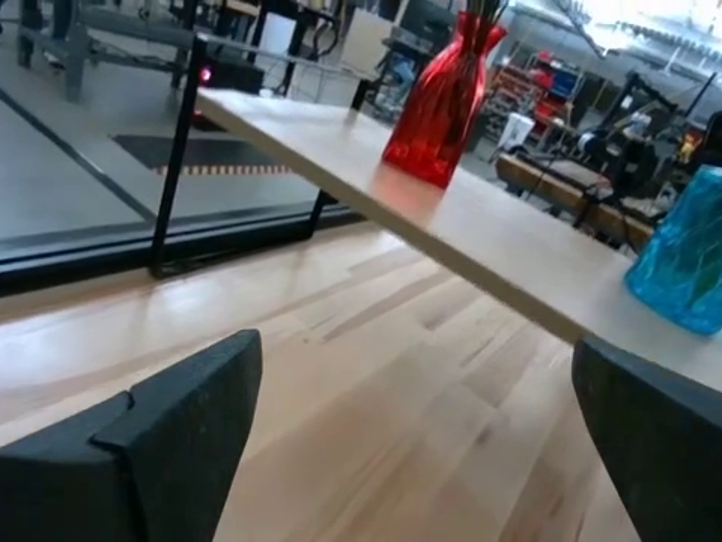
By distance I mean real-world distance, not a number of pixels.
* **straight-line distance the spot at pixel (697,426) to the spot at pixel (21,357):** 31 cm.
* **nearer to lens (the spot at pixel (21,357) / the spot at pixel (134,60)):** The spot at pixel (21,357).
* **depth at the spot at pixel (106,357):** 29 cm.
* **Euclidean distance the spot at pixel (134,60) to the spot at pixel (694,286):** 415 cm.
